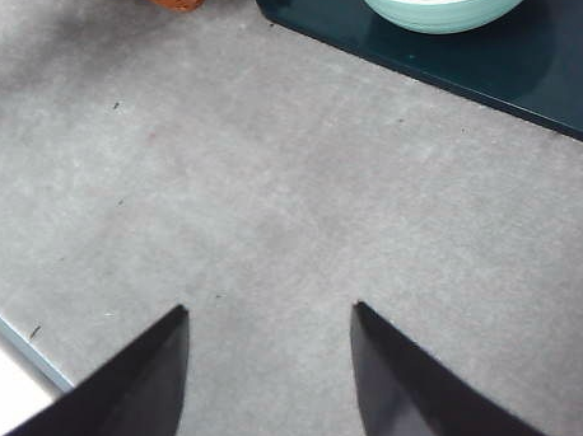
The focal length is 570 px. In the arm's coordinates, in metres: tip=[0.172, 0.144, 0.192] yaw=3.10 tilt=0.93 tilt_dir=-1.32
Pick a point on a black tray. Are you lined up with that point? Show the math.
Black tray: pixel (569, 62)
Spot straight below the gripper: (398, 421)
Offset right in the picture ≈ 0.110 m
Offset up in the picture ≈ 0.175 m
Picture right, in the arm's axes = (cos(yaw), sin(yaw)) = (cos(3.10), sin(3.10)) = (-0.999, 0.042)
Picture up, in the arm's axes = (-sin(yaw), cos(yaw)) = (-0.042, -0.999)
Move = offset right × picture right + offset up × picture up = 0.110 × (-0.999, 0.042) + 0.175 × (-0.042, -0.999) = (-0.117, -0.170) m
Target = tip + move = (0.172, 0.144) + (-0.117, -0.170) = (0.055, -0.026) m
Length of the move = √((-0.117)² + (-0.170)²) = 0.206 m
Lined up (within 0.02 m)? 0.206 ≥ 0.02, so no
